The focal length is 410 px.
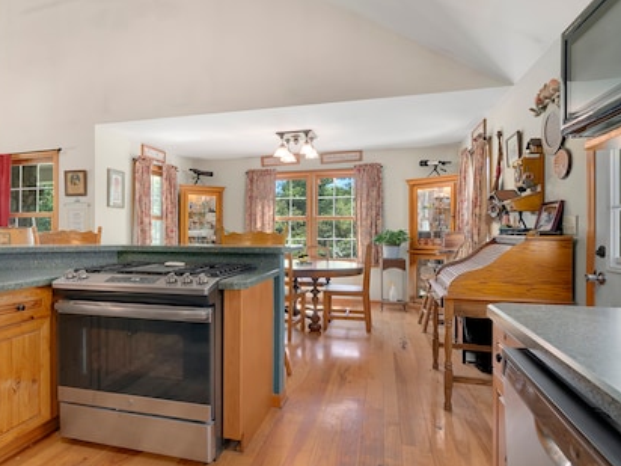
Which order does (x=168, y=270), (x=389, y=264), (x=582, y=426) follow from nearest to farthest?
(x=582, y=426)
(x=168, y=270)
(x=389, y=264)

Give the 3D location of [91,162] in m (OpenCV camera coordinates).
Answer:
(-2.44, -0.79, 4.27)

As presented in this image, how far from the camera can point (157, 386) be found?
1.98 metres

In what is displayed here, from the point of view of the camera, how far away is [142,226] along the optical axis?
4.98 m

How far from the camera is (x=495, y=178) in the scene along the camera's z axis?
13.1ft

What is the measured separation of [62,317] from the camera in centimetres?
202

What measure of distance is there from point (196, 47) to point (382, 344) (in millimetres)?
3463

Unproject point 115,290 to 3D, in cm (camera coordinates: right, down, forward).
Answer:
(-98, 29, 197)

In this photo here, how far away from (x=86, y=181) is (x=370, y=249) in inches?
124

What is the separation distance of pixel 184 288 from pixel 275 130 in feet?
11.0

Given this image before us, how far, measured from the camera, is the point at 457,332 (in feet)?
12.3

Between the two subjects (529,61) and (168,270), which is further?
(529,61)

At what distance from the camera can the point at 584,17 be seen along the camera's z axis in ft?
4.04

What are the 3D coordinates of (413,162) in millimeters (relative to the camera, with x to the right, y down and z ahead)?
(1452, -1040, 6303)

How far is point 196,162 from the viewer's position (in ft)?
21.9

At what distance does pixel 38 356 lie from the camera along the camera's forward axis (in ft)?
6.39

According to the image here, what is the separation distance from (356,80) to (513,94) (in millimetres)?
1273

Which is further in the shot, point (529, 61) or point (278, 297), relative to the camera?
point (529, 61)

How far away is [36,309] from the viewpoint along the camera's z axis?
1.93m

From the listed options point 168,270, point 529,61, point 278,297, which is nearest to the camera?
point 168,270

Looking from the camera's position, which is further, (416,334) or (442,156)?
(442,156)

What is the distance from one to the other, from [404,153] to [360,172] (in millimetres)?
677

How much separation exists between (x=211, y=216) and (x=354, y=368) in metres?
4.01
